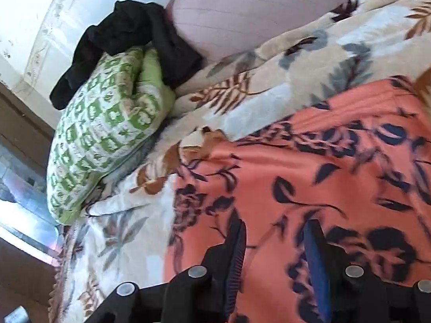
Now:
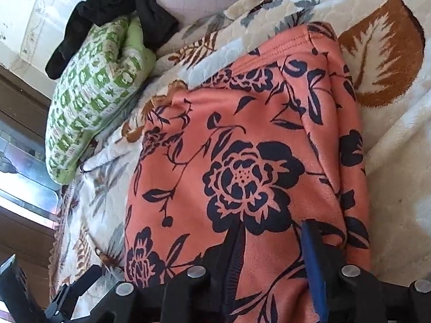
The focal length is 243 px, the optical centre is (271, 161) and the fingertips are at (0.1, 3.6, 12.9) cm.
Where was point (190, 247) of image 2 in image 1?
out of view
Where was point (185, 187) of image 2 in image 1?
[259, 279]
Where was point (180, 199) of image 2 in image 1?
[254, 294]
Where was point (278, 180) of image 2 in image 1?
[393, 274]
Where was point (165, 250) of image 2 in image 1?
out of view
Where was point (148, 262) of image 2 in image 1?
out of view
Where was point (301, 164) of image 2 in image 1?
[415, 251]
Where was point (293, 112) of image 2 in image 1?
[394, 187]
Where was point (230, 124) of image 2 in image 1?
[315, 201]
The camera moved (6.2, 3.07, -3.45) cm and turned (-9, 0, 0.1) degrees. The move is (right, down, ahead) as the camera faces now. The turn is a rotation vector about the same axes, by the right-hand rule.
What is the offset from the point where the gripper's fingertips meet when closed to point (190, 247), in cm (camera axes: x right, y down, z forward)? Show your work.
In image 1: out of view, so can't triangulate
Depth ≈ 15.2 cm
Right of the camera ≈ -5.5 cm
Down from the camera ≈ 5.9 cm
Offset = (right, down, depth) - fingertips = (-5.5, 5.9, 15.2) - (0.1, 3.6, 12.9) = (-5.6, 2.3, 2.3) cm
If I closed now, would that point be between the fingertips? no
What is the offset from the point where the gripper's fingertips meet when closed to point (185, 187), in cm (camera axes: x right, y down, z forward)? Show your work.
In image 1: (259, 279)
Lens distortion: large, but it mostly cancels out here
Without the rotation = (259, 279) rotated by (9, 0, -0.1) degrees = (260, 235)
Parallax in x = 260 - 185 = 75 px
Pixels from centre = 260 - 271 = -11 px
Depth = (focal length · move right - pixels from centre · move ahead) / parallax = (243 · 6.2 - (-11) · (-3.45)) / 75 = (1506.6 - 37.95) / 75 = 1468.65 / 75 = 19.6 cm
Right of the camera ≈ -7.3 cm
Down from the camera ≈ 2.2 cm
Offset = (right, down, depth) - fingertips = (-7.3, 2.2, 19.6) - (0.1, 3.6, 12.9) = (-7.4, -1.4, 6.7) cm
If I closed now, would that point be between the fingertips? no
